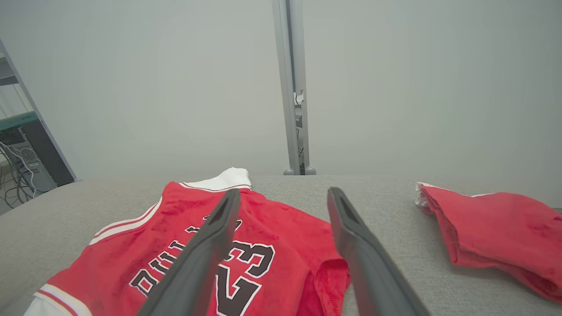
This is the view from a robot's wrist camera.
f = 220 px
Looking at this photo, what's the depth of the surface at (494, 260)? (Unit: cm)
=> 19.6
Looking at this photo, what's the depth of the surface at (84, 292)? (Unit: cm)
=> 22.7
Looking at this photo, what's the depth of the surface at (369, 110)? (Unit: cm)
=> 64.8
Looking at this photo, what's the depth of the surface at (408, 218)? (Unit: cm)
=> 30.0
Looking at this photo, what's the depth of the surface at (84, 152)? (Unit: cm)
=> 86.1
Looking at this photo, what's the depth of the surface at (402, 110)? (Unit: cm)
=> 62.6
